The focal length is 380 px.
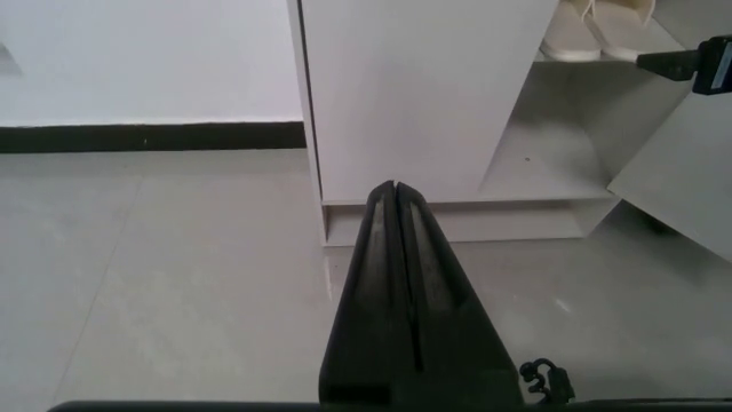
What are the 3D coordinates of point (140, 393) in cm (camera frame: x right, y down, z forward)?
(-30.5, 25.3, 51.3)

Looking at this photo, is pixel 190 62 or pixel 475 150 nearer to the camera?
pixel 475 150

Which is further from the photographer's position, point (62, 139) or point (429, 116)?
point (62, 139)

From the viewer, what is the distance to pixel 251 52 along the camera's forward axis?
0.617 m

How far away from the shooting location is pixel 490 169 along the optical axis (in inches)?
22.81

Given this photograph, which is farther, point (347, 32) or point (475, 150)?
point (475, 150)

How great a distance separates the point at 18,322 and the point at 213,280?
28.7cm

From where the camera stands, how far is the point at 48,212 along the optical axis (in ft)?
2.215

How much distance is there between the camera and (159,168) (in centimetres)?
73.7

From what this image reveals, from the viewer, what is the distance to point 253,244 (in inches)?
25.83

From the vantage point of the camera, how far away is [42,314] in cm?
57.4

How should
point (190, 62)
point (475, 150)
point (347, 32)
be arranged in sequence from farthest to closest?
point (190, 62)
point (475, 150)
point (347, 32)

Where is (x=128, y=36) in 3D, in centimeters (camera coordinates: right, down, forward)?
(-36.7, -27.6, 58.7)

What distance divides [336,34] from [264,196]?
0.422 m

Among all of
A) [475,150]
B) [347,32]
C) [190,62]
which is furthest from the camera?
[190,62]

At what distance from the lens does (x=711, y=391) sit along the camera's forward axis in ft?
1.755

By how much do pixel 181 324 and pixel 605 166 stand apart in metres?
0.698

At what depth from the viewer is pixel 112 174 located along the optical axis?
726mm

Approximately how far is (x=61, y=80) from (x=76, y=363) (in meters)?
0.467

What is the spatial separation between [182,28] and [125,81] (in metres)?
0.158

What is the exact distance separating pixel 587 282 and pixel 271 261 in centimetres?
54.7

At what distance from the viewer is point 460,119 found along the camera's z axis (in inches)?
17.19

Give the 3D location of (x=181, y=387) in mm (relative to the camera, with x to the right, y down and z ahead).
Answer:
(-253, 249, 523)
